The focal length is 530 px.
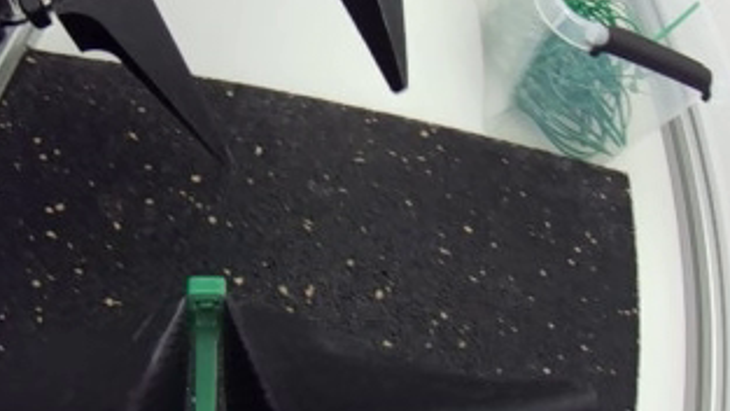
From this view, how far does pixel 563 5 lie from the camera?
31.2 cm

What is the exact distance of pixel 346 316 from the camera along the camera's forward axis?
1.204ft

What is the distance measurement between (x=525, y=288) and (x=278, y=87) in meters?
0.267

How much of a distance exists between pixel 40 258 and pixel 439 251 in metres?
0.296

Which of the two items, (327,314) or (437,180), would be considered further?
(437,180)

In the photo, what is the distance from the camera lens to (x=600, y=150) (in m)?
0.472

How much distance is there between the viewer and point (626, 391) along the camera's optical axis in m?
0.394

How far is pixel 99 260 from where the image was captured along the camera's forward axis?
338mm

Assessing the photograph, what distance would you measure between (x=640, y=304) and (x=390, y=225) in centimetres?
25.7

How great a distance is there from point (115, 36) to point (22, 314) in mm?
259

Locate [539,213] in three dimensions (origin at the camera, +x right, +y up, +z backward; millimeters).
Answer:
(152, -9, -441)

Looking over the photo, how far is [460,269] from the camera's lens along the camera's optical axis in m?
0.403

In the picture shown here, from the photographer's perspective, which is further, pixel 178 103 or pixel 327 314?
pixel 327 314

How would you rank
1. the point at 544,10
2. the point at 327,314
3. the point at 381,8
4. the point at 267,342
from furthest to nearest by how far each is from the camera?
1. the point at 327,314
2. the point at 544,10
3. the point at 381,8
4. the point at 267,342

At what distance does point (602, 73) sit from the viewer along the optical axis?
418 millimetres

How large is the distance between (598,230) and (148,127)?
399 mm

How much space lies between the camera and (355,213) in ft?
1.314

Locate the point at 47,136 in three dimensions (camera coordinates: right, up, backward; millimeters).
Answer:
(-251, 54, -366)

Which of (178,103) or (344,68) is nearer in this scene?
(178,103)

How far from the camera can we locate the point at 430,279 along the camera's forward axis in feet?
1.290

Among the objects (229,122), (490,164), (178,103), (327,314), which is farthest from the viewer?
(490,164)

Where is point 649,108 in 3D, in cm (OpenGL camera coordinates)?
(25.6, 7.5, -41.4)

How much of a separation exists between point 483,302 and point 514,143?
14.9 centimetres
